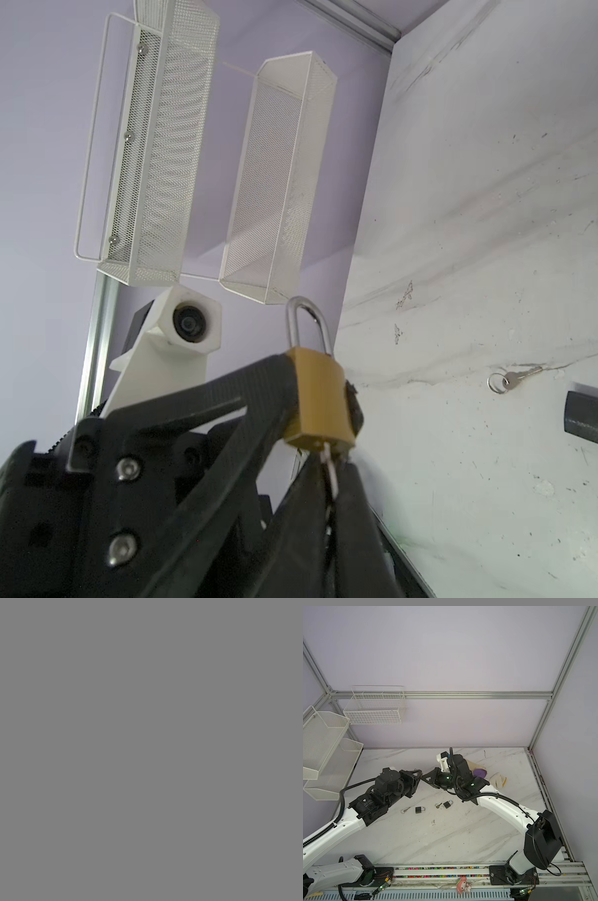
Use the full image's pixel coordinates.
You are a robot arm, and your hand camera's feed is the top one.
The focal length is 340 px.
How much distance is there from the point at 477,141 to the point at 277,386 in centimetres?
42.4

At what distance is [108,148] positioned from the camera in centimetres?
50.2

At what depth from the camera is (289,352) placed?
0.101 metres

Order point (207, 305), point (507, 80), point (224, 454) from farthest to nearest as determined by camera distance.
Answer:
point (507, 80), point (207, 305), point (224, 454)

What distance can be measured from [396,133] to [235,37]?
0.975 feet

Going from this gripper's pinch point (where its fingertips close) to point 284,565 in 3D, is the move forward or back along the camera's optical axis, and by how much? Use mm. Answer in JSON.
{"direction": "back", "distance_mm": 31}

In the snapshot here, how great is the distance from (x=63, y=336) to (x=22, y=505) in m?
0.504

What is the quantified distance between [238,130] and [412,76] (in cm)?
29.8

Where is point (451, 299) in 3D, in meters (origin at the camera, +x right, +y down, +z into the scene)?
(0.189, 0.001, 0.402)

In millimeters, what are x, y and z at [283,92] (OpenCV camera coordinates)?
(-23, -318, 548)

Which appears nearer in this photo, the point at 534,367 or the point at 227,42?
the point at 534,367

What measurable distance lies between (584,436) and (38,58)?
726mm

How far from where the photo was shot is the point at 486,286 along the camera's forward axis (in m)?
0.356

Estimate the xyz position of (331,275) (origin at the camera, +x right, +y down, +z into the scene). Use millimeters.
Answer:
(68, -46, 674)

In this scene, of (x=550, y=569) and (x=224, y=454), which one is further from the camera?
(x=550, y=569)

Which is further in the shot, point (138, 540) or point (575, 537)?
point (575, 537)

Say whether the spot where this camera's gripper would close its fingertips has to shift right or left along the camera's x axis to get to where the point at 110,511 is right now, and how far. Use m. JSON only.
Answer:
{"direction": "left", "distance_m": 0.061}

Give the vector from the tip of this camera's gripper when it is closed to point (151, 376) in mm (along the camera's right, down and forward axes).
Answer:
(-78, -13, 77)

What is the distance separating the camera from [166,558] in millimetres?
87

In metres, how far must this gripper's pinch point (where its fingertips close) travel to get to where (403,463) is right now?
0.405

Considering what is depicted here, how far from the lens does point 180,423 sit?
11.2 cm

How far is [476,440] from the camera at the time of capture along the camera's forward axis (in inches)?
13.62

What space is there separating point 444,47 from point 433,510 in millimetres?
586

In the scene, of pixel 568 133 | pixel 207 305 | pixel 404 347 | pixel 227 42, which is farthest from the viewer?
pixel 227 42

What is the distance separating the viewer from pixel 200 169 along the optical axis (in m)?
0.551

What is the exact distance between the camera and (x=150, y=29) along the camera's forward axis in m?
0.475

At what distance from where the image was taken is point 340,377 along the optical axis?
0.105 metres
